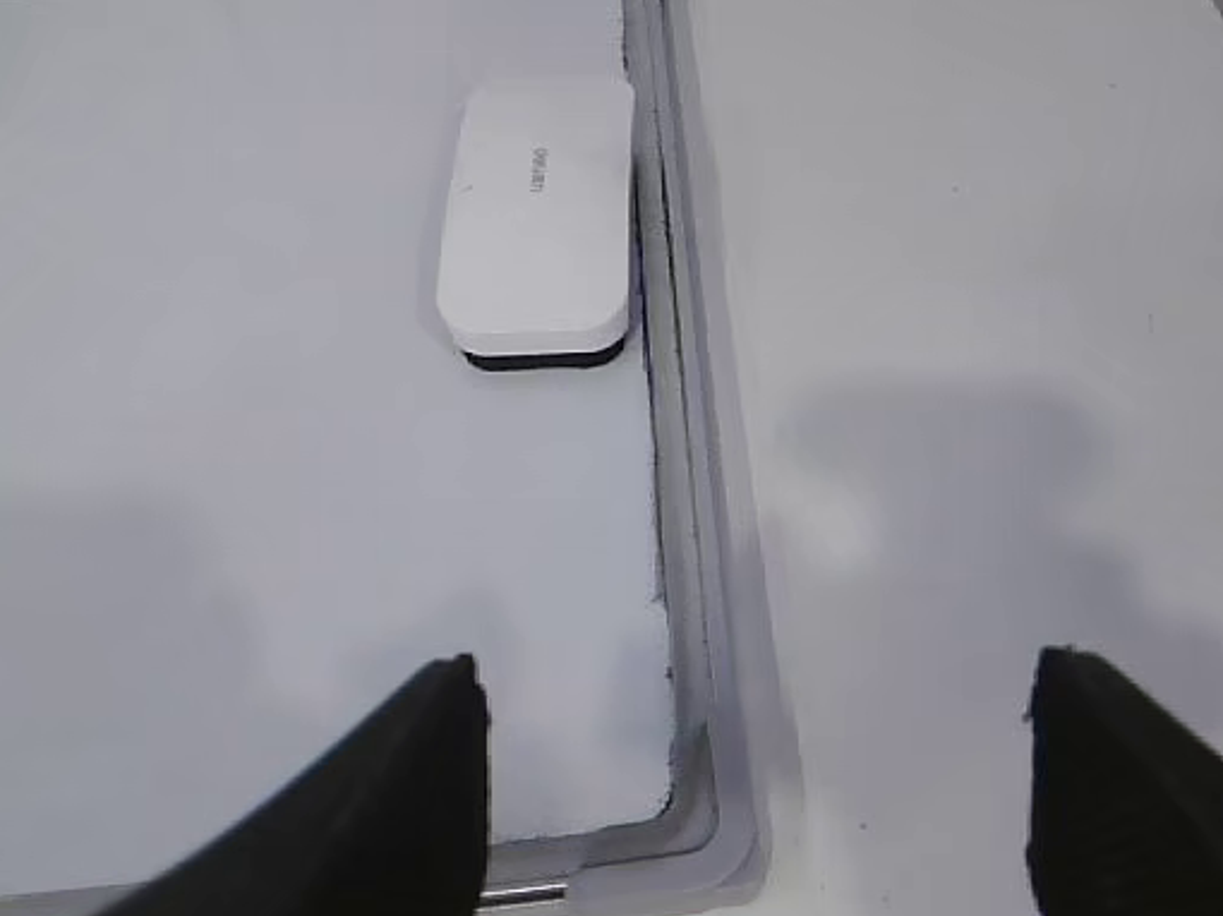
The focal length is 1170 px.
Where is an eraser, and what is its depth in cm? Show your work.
Location: (540, 219)
Opposite edges: (445, 216), (632, 219)
Span in pixels = √((632 − 445)² + (219 − 216)²) = 187 px
True span ≈ 6.2 cm
Distance = focal length × true span ÷ span in pixels = 1170 × 6.2 ÷ 187 = 38.8 cm
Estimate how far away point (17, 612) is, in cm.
34.0
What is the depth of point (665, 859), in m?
0.29
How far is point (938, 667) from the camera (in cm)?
33.6
